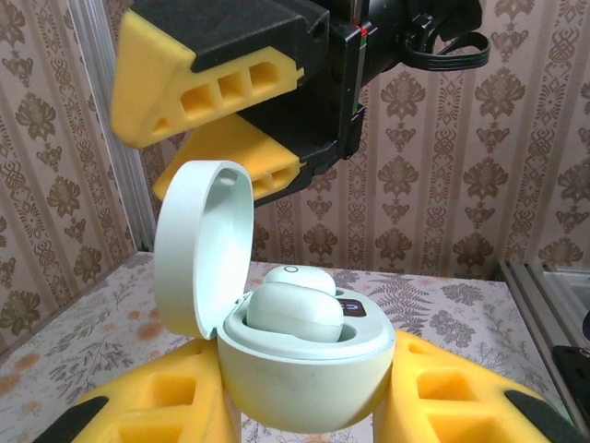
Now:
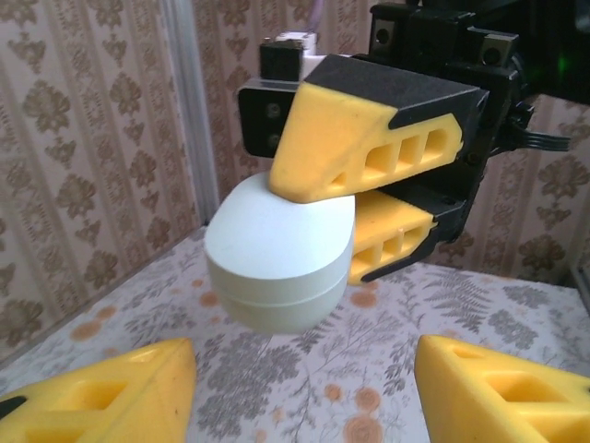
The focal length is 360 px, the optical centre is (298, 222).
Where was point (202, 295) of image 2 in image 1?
[139, 328]
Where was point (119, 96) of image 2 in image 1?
[28, 119]
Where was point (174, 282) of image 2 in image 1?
[108, 317]
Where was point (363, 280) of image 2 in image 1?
moved
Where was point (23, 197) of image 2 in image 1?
out of view
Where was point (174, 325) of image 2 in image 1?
[108, 365]
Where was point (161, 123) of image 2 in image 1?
[83, 145]
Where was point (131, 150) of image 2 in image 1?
[48, 177]
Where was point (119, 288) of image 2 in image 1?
[43, 330]
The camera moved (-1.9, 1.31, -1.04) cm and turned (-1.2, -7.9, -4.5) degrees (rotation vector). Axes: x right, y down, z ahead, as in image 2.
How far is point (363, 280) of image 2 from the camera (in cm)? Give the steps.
Same point in image 1: it moved, so can't triangulate
Depth by eye ≈ 14.1 cm
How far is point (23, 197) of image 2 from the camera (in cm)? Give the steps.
Same point in image 1: out of view, so can't triangulate
Depth by eye ≈ 48.9 cm
